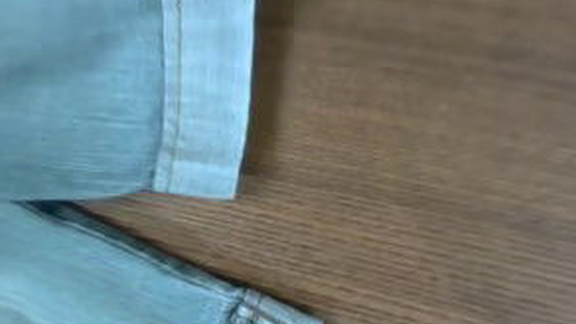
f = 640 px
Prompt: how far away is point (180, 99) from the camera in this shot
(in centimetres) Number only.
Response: 24.6

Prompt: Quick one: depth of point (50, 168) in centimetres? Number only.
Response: 25.5

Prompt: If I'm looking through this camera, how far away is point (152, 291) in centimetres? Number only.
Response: 27.1

